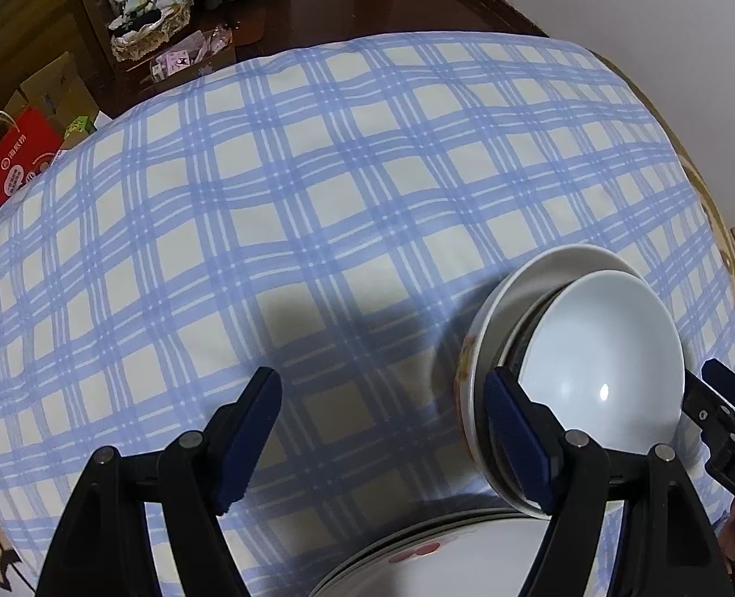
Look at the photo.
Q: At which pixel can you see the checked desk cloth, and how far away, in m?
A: column 335, row 176, 0.20 meters
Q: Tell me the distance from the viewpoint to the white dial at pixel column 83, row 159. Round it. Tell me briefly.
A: There isn't a white dial in this view.
